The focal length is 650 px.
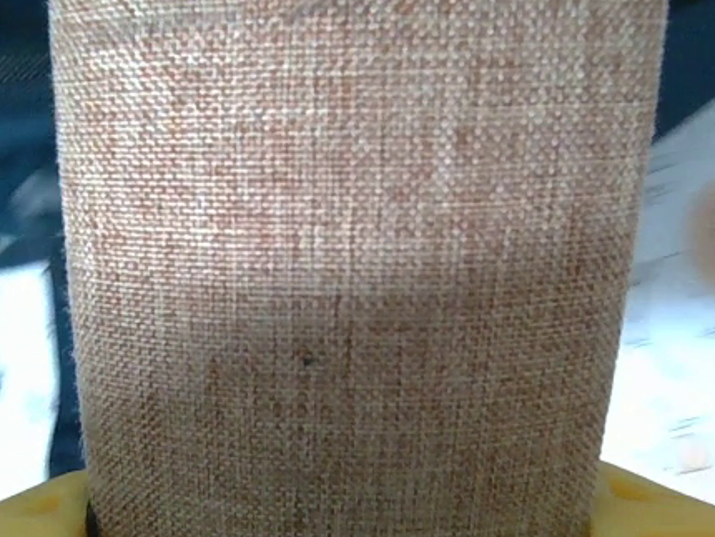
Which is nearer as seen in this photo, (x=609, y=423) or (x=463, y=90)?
(x=463, y=90)

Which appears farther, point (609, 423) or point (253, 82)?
point (609, 423)

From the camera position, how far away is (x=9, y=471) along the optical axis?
256 mm

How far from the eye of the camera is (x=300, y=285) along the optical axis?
6.1 cm

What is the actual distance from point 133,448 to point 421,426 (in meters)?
0.031

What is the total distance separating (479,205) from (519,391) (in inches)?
0.74

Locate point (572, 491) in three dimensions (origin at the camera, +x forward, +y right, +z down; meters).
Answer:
(0.069, 0.022, 0.023)

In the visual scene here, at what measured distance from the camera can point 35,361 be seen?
0.839ft

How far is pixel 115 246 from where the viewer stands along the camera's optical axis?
63 mm

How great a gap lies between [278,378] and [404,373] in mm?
12

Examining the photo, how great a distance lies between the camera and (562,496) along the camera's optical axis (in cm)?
6.9

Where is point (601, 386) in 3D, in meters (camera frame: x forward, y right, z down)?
(0.067, 0.024, 0.012)

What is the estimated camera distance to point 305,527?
0.067 meters

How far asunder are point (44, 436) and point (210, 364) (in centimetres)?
22.6

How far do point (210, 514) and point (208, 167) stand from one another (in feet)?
0.119

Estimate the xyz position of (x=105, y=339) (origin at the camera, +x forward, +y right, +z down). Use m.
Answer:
(0.066, -0.026, 0.007)

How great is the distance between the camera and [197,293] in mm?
62

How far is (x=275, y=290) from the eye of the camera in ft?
0.202

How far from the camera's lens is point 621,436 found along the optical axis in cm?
20.0
